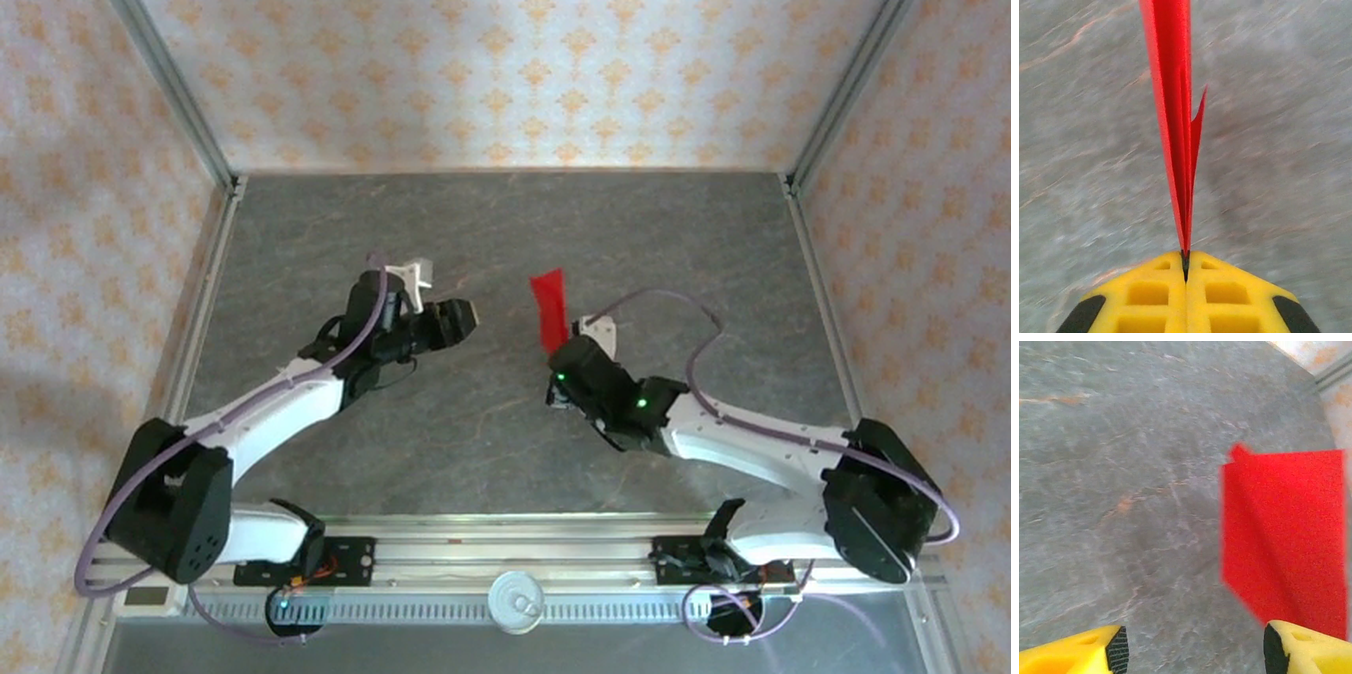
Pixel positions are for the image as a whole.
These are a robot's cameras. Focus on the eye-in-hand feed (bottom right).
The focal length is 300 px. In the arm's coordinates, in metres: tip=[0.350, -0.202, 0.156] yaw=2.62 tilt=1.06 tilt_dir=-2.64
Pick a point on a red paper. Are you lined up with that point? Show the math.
Red paper: pixel (1285, 533)
Going straight down, the gripper lands at: (1043, 644)
Offset right in the image ≈ 0.118 m
Offset up in the image ≈ 0.074 m
Image right, in the arm's axes = (cos(yaw), sin(yaw)) = (cos(2.62), sin(2.62)) = (-0.867, 0.498)
Image up, in the arm's axes = (-sin(yaw), cos(yaw)) = (-0.498, -0.867)
Move = offset right × image right + offset up × image up = 0.118 × (-0.867, 0.498) + 0.074 × (-0.498, -0.867) = (-0.139, -0.005) m
Goal = tip + move = (0.350, -0.202) + (-0.139, -0.005) = (0.211, -0.207) m
Length of the move = √((-0.139)² + (-0.005)²) = 0.139 m
Lined up (within 0.02 m)? 0.139 ≥ 0.02, so no
